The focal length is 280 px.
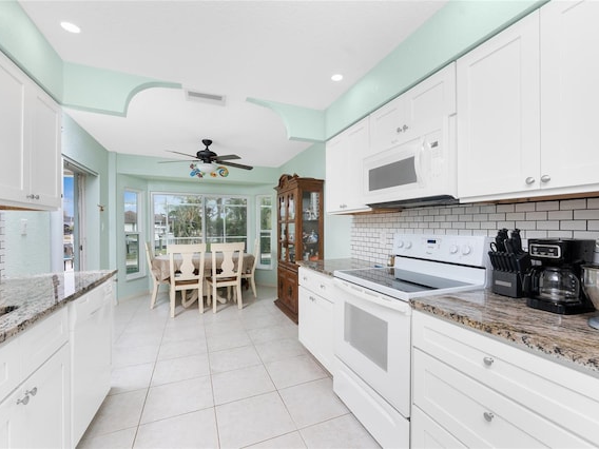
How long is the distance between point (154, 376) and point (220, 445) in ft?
3.50

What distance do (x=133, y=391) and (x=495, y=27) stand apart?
10.5 ft

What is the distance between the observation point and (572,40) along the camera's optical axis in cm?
100

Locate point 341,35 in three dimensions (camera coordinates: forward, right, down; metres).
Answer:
(1.74, 0.27, -1.19)

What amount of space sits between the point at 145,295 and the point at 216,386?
3.66 m

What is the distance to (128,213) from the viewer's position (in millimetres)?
5192

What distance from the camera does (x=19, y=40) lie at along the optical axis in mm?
1556

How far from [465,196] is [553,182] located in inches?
15.2

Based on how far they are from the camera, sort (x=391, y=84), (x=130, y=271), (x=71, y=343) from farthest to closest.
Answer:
(x=130, y=271), (x=391, y=84), (x=71, y=343)

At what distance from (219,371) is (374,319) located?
5.12 ft

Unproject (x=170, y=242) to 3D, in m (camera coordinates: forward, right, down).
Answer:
(5.73, -2.56, 0.37)

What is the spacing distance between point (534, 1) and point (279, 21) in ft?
4.05

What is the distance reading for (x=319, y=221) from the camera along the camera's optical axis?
12.6 feet

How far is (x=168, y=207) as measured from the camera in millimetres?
5722

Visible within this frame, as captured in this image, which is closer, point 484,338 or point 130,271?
point 484,338

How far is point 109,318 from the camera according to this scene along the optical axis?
2066mm

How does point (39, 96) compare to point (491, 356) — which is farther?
point (39, 96)

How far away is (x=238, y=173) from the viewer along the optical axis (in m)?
5.50

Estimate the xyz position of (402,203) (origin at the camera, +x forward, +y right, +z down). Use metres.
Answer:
(1.96, 0.74, -0.15)

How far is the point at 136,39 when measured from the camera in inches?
71.6

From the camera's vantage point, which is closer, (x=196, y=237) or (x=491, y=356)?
(x=491, y=356)

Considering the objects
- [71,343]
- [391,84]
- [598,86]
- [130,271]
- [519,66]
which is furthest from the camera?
[130,271]

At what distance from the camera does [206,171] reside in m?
4.05
